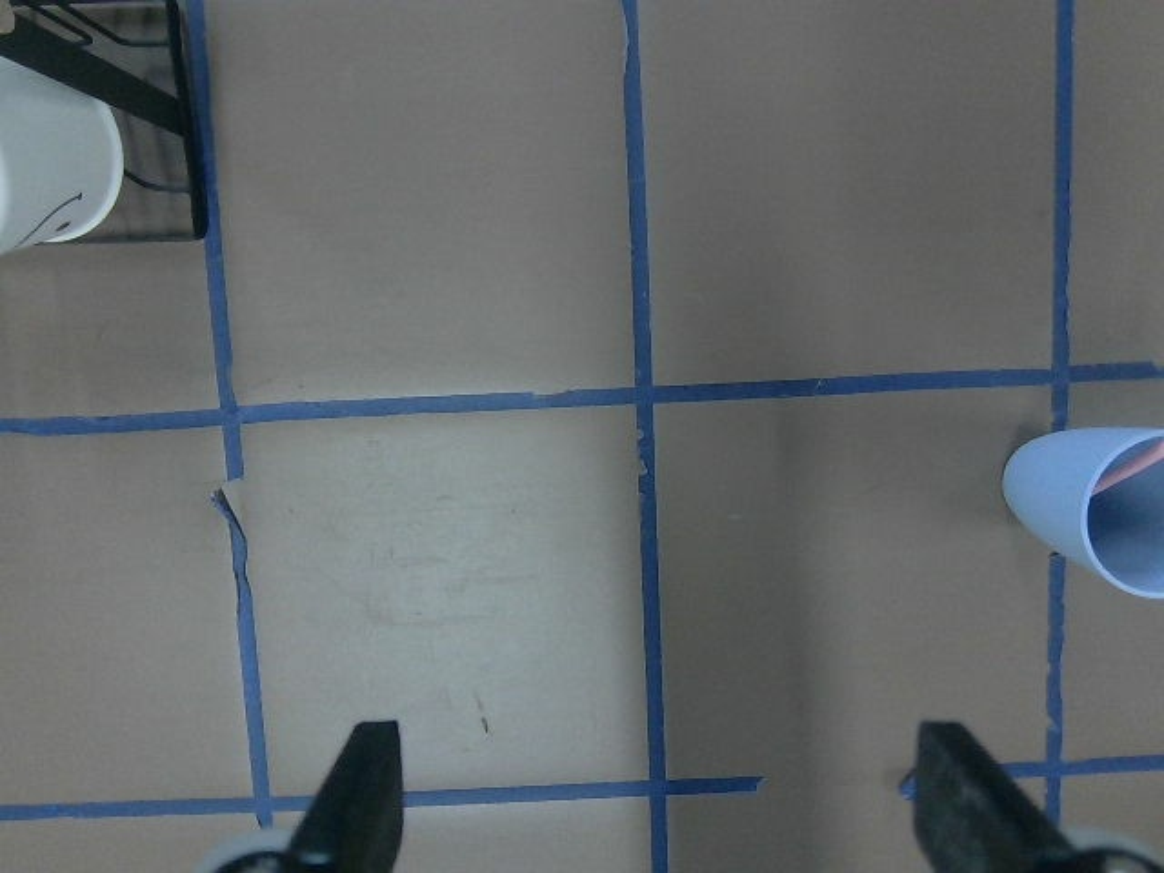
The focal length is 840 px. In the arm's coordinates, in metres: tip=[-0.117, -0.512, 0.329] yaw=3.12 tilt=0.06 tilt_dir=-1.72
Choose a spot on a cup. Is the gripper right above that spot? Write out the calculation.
Cup: at (1110, 531)
Where the gripper would land: (608, 507)
Offset right in the picture ≈ 0.278 m
Offset up in the picture ≈ -0.015 m
Picture right, in the arm's axes = (cos(yaw), sin(yaw)) = (cos(3.12), sin(3.12)) = (-1.000, 0.022)
Picture up, in the arm's axes = (-sin(yaw), cos(yaw)) = (-0.022, -1.000)
Move = offset right × picture right + offset up × picture up = 0.278 × (-1.000, 0.022) + (-0.015) × (-0.022, -1.000) = (-0.278, 0.021) m
Target = tip + move = (-0.117, -0.512) + (-0.278, 0.021) = (-0.395, -0.491) m
Distance to move = √((-0.278)² + 0.021²) = 0.279 m
Lined up (within 0.02 m)? 0.279 ≥ 0.02, so no
